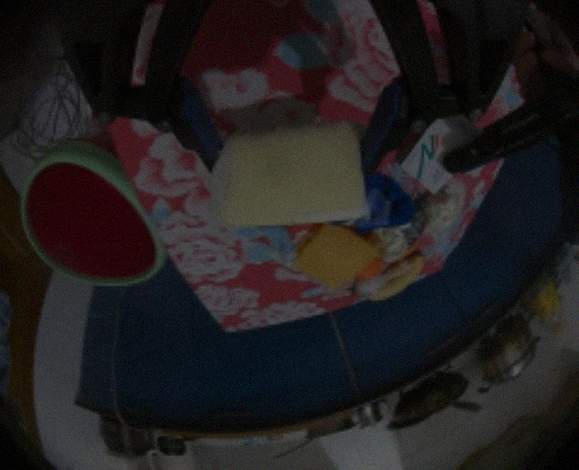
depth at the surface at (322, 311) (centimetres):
45.7
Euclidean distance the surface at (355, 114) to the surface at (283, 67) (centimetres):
7.7
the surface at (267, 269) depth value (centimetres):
30.2
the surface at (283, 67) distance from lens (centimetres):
13.2
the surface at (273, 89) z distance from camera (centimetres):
14.4
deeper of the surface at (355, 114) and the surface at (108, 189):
surface at (108, 189)
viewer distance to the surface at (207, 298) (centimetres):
32.2
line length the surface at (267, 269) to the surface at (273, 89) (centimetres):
22.7
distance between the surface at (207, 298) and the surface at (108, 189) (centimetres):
33.2
